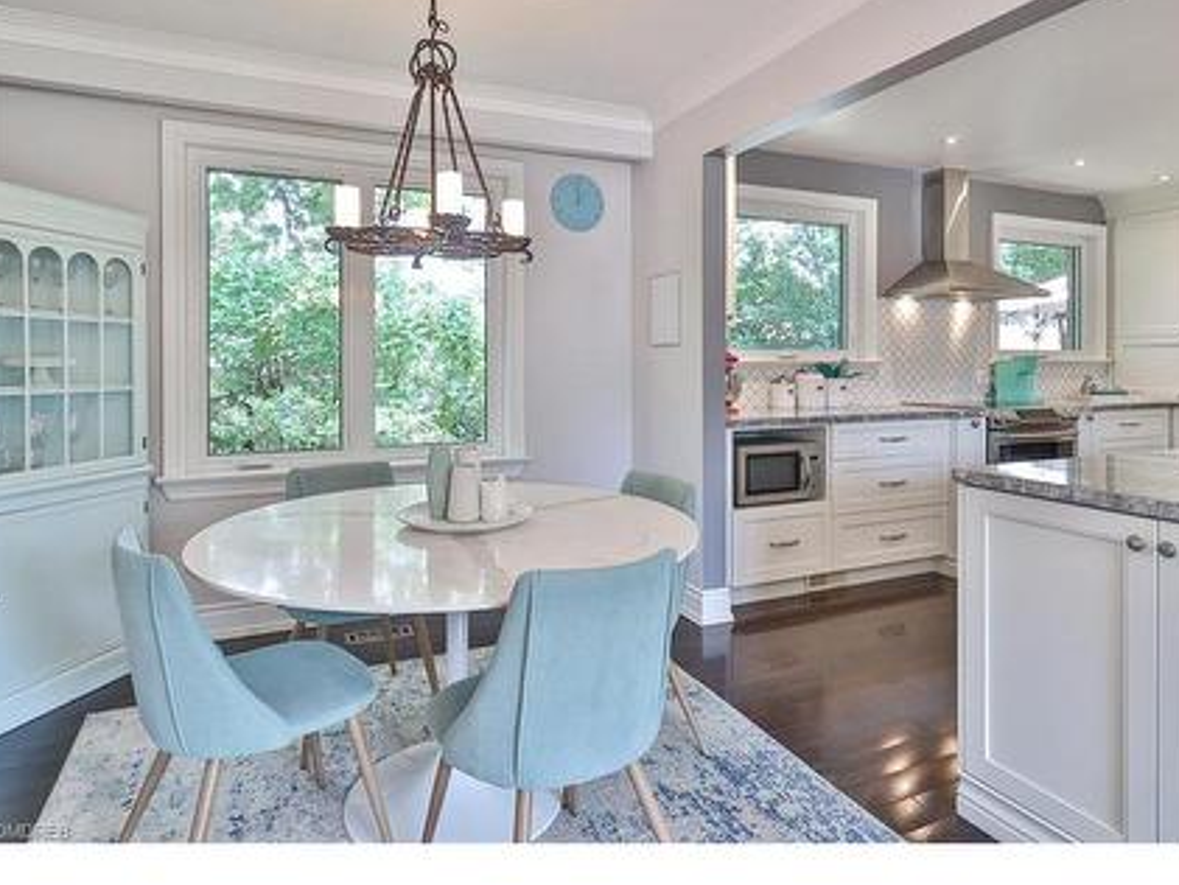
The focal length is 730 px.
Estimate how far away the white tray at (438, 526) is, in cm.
196.1
